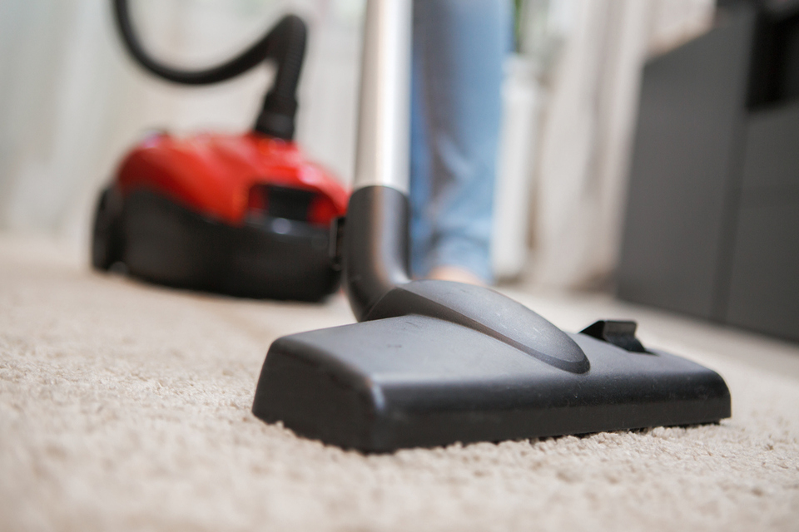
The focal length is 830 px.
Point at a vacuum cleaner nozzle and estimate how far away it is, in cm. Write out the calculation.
Position in the image: (463, 363)
Edge pixels: (276, 340), (729, 396)
Span in pixels = √((729 − 276)² + (396 − 340)²) = 456 px
True span ≈ 25.0 cm
Distance = focal length × true span ÷ span in pixels = 830 × 25.0 ÷ 456 = 45.5 cm
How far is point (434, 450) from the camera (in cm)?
42.9
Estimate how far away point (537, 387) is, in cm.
44.8
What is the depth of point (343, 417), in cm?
42.1
